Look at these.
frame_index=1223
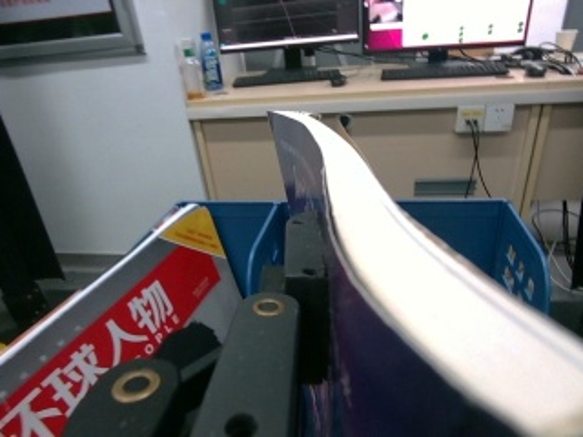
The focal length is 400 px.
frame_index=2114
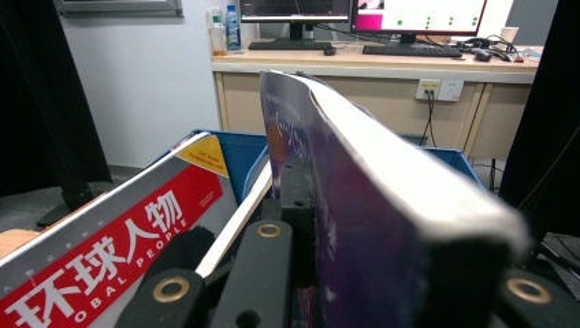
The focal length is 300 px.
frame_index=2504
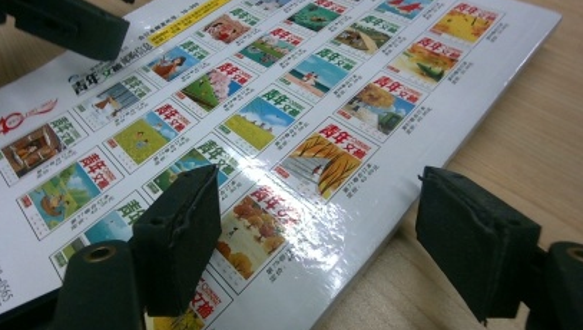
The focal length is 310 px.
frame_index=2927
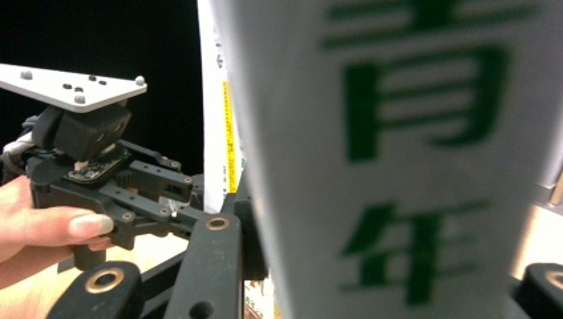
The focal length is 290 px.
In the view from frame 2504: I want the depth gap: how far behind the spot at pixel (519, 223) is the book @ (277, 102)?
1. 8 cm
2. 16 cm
1.
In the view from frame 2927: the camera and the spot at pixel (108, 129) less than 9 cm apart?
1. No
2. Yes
1.
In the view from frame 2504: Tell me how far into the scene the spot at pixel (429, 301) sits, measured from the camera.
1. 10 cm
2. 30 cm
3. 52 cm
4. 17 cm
1.
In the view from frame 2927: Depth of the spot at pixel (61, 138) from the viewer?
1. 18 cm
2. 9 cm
1.
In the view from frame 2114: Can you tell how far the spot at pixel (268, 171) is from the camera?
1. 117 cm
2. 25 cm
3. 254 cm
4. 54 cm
2.
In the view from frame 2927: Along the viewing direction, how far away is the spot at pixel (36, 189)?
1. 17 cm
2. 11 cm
1.
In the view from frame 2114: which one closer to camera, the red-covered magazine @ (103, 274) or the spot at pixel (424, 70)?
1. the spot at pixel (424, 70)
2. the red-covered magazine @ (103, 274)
2.
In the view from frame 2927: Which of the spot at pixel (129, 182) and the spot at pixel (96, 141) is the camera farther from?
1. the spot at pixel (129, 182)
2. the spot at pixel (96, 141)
1.
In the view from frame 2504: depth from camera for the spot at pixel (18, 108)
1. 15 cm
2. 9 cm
1.
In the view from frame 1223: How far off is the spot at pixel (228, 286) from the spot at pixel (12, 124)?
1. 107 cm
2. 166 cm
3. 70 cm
2.
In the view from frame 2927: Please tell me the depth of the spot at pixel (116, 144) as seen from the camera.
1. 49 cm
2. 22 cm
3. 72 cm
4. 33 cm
2.
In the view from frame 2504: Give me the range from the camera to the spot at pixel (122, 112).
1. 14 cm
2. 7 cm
1.
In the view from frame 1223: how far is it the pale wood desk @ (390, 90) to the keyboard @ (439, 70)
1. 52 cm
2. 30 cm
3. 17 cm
2.
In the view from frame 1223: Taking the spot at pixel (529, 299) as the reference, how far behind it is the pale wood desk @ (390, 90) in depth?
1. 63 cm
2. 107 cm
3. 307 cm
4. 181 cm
2.
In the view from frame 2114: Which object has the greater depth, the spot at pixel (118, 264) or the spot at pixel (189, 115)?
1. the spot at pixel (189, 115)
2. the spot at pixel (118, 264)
1.
